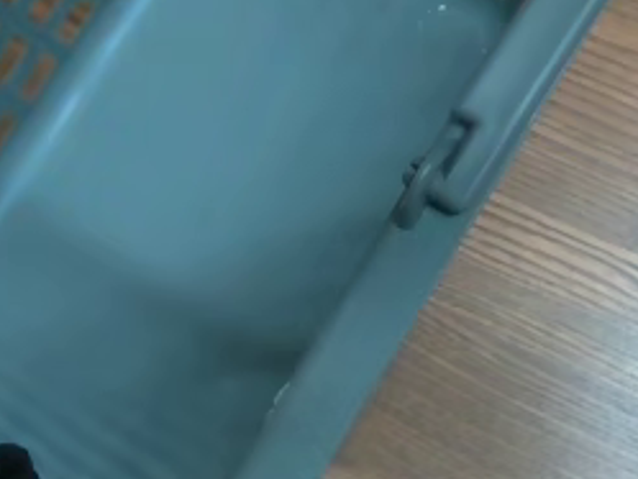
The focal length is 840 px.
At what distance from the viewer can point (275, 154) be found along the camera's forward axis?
0.47m

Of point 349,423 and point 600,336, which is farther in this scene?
point 600,336

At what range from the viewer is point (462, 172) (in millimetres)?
174

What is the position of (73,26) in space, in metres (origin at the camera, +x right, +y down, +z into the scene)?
(-0.131, -0.116, 0.475)

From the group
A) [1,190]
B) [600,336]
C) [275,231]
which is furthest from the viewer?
[1,190]

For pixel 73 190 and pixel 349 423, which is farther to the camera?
pixel 73 190

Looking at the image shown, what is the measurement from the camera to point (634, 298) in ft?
1.39

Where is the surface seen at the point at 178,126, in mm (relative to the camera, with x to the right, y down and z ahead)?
(-76, -63, 481)

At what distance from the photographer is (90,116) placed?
494 mm

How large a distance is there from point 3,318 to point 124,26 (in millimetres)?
174

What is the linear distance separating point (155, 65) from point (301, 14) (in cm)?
8.8

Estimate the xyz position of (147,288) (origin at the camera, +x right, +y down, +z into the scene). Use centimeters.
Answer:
(-9.0, 2.6, 47.3)

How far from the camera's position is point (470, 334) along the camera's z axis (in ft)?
1.46

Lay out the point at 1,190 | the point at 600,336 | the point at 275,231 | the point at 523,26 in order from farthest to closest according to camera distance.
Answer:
the point at 1,190, the point at 275,231, the point at 600,336, the point at 523,26

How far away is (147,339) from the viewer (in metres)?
0.47

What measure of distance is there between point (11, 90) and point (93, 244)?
91 millimetres

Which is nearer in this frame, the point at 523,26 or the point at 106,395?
the point at 523,26

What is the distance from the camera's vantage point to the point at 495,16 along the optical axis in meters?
0.45

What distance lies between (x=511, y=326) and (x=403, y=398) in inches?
2.72

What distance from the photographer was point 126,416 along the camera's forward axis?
0.47 m

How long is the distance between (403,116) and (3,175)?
0.22 m

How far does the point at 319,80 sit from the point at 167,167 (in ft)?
0.32

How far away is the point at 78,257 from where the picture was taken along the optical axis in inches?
19.05
